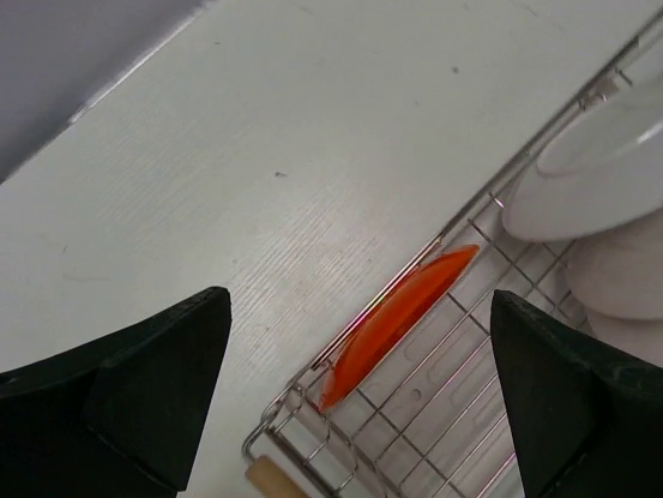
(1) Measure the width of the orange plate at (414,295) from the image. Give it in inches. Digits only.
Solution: 0.9
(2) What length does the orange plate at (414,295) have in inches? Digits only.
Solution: 4.6
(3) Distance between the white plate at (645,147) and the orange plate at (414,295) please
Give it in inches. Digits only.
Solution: 6.4
